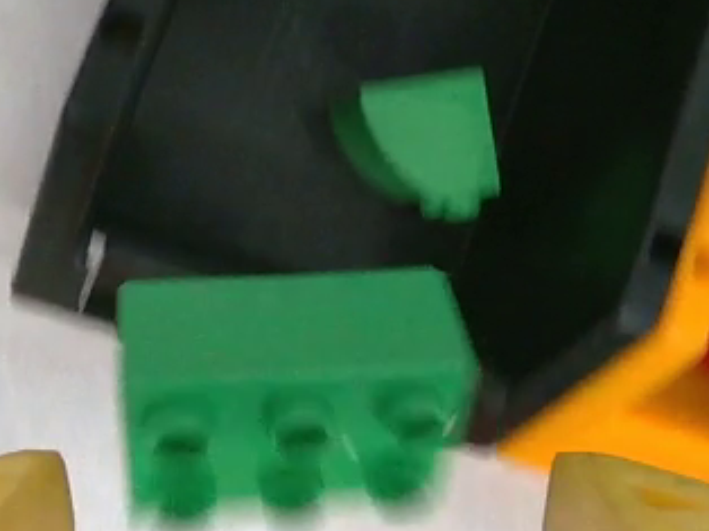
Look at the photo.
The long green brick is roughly 26 mm across.
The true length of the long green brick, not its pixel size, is 38 mm.
